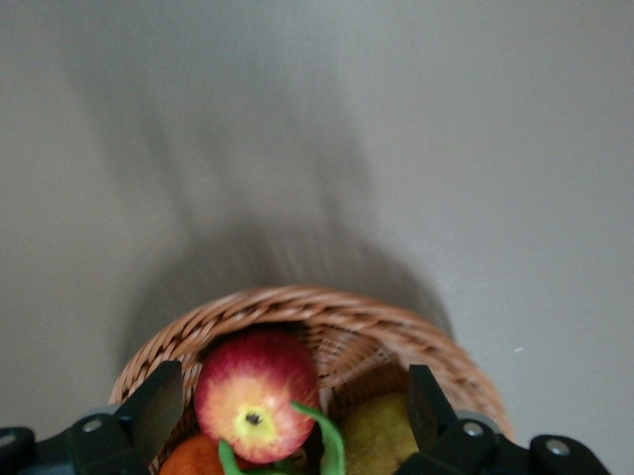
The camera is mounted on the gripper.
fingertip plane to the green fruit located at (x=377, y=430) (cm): 4.9
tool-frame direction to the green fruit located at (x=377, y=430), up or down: down
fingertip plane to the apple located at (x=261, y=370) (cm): 2.8
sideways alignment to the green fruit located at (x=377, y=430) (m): right by 0.043
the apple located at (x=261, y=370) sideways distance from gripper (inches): left by 0.8
